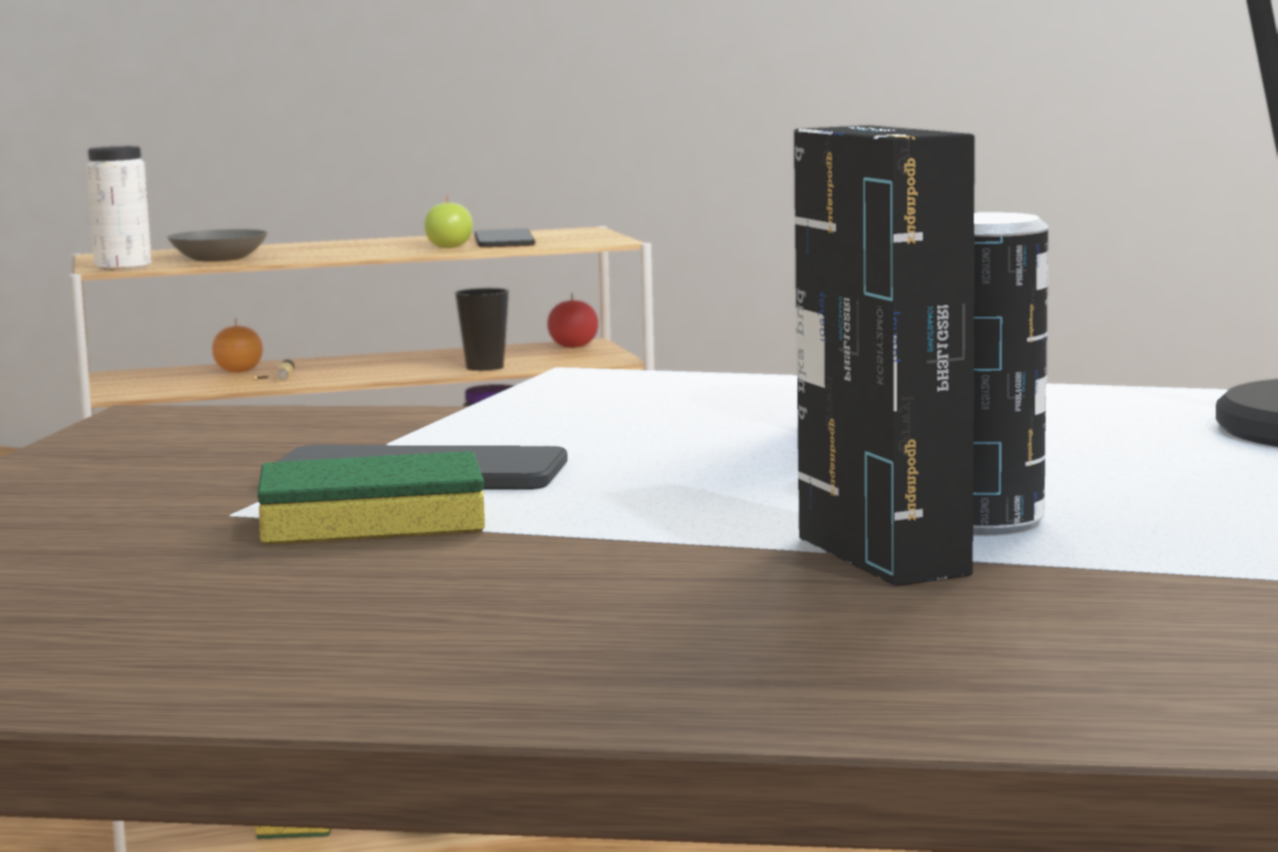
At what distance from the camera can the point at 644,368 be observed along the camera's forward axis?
2.734 meters

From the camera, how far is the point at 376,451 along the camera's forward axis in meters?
1.072

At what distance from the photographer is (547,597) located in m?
0.828

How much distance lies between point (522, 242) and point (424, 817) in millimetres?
2076

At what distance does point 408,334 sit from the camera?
4.814 metres

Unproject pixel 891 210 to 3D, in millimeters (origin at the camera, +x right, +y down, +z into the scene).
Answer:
(96, -82, 800)

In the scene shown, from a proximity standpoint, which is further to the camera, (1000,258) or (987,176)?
(987,176)

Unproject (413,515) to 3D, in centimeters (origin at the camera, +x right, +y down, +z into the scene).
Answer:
(-9.9, 3.9, 92.5)

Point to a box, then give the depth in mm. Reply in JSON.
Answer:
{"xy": [886, 348], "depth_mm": 815}

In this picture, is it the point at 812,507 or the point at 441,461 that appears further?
the point at 441,461

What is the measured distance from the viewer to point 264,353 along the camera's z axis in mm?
5046

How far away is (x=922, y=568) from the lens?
2.724ft

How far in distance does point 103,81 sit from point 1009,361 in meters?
4.585

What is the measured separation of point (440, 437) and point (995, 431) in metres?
0.363

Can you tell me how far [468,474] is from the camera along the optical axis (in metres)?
0.938

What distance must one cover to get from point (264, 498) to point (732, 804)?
13.31 inches

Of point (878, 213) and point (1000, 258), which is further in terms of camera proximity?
point (1000, 258)

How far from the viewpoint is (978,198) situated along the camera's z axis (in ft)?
13.293
